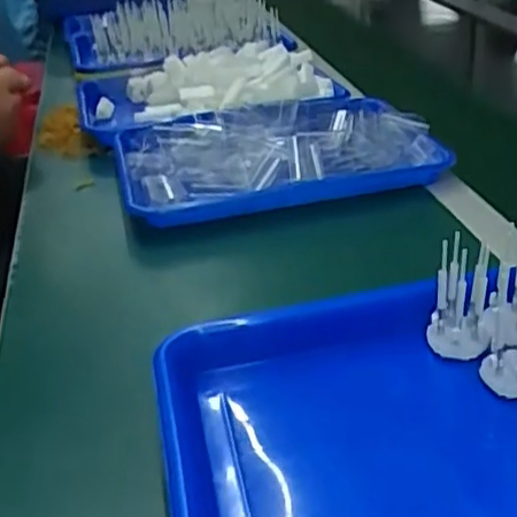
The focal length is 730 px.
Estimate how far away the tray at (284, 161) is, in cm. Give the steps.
Edge pixels: (123, 206), (450, 149)
Physical size ~ 35.7 cm
Size in the image = sqrt((450 - 123)**2 + (206 - 149)**2) = 332 px
Distance = focal length * physical size / size in the image = 730 * 35.7 / 332 = 78.5 cm
